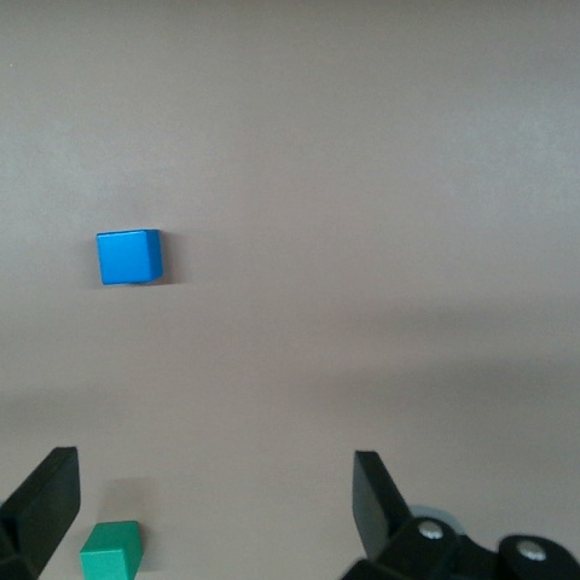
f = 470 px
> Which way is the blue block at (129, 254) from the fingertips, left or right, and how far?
left by 103 mm
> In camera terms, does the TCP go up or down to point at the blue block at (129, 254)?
up
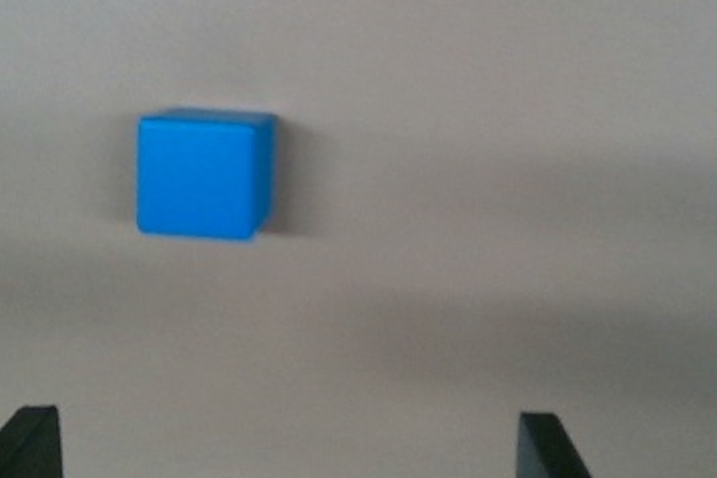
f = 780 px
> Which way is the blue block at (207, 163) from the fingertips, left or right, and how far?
left by 46 mm
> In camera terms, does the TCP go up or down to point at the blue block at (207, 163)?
up
